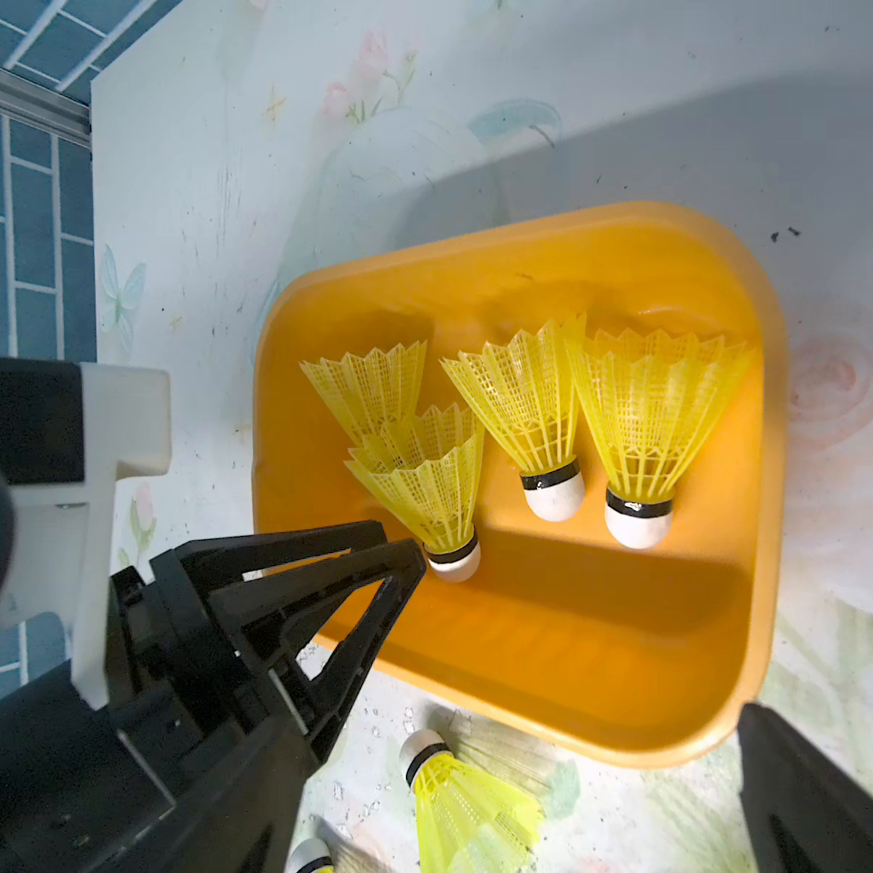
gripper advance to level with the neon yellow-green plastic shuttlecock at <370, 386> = 7 in
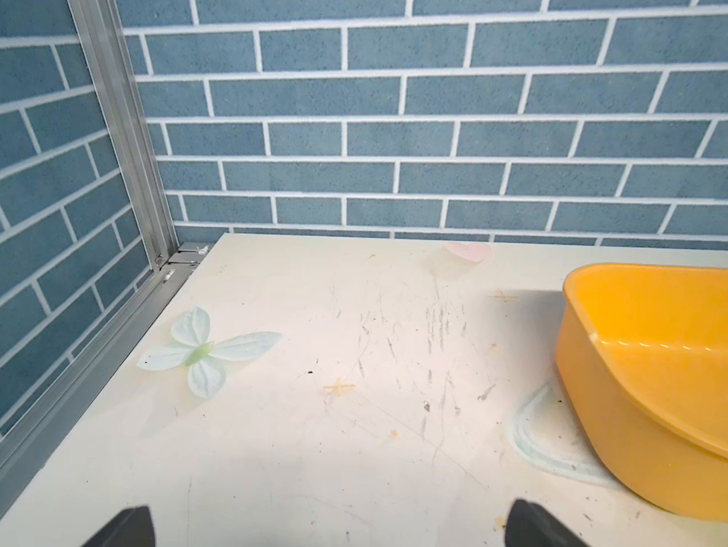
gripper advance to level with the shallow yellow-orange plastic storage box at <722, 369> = 7 in
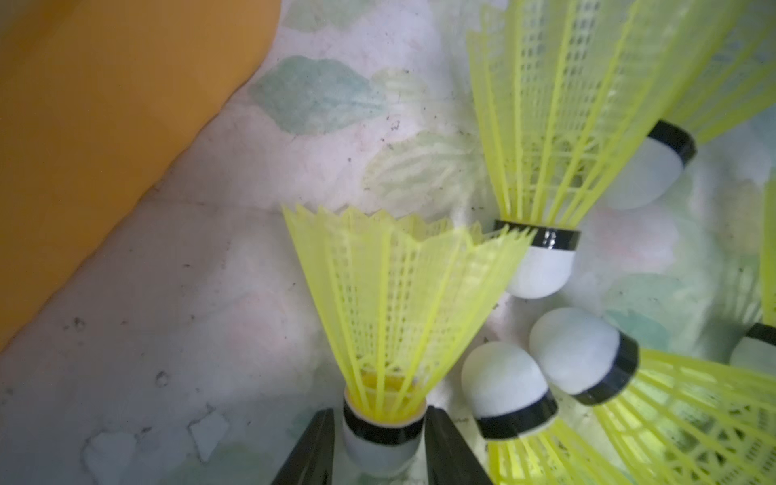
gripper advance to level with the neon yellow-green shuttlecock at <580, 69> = 1 in
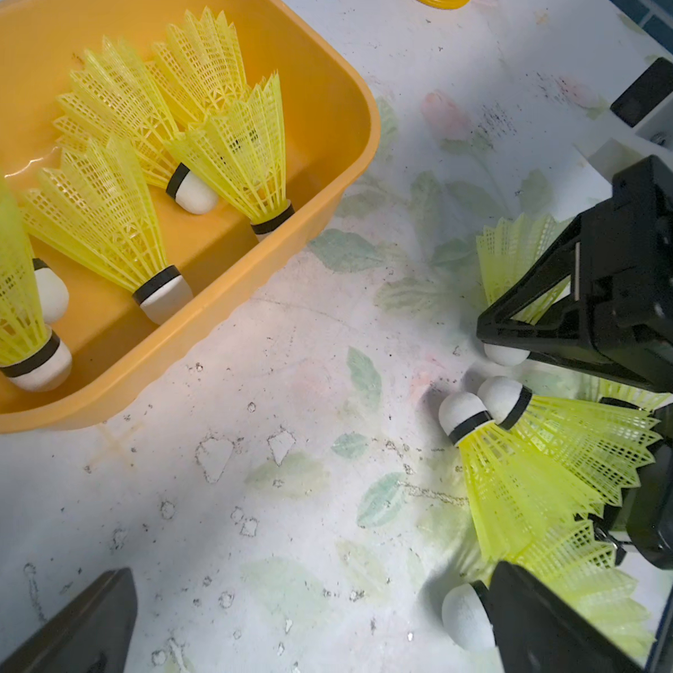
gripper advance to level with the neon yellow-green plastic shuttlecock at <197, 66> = 8 in
